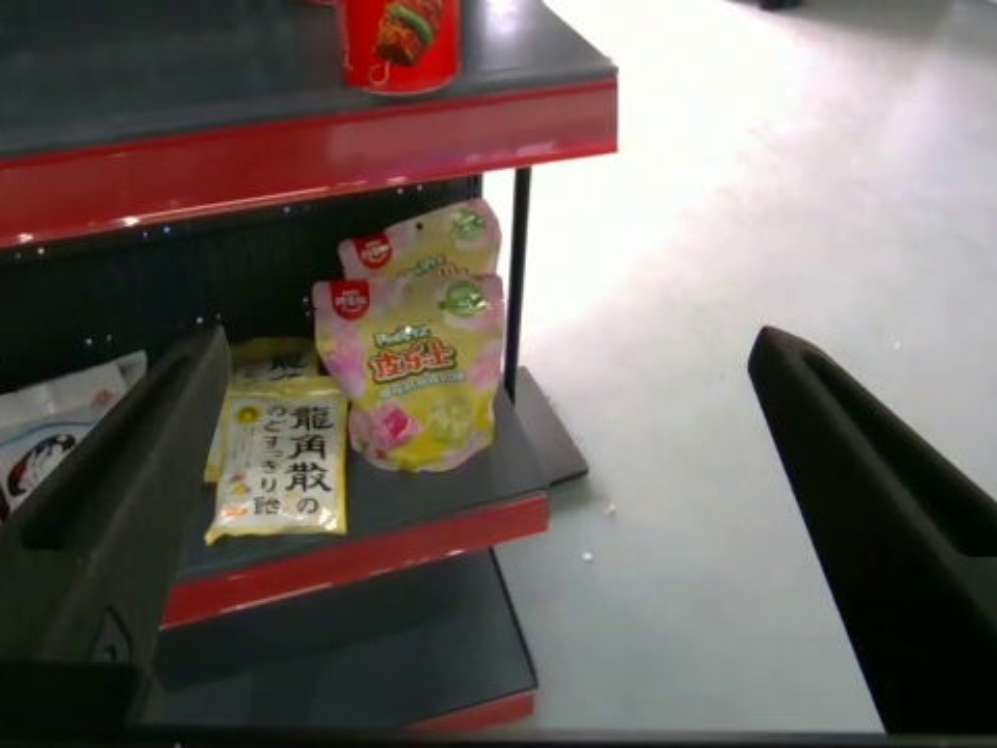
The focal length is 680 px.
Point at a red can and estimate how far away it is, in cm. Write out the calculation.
Pixel: (395, 42)
Edges: (343, 47), (457, 47)
Span in pixels = 457 − 343 = 114 px
Physical span ≈ 6.0 cm
Depth = focal length × physical span / span in pixels = 680 × 6.0 / 114 = 35.8 cm
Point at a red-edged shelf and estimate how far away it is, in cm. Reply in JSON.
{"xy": [187, 177], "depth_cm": 34.5}
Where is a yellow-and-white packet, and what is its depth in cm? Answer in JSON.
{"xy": [281, 468], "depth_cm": 68.0}
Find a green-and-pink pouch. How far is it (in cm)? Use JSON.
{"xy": [406, 385], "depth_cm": 64.4}
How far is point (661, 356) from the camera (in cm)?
165.9
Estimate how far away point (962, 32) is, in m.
2.810
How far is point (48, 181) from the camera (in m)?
0.331
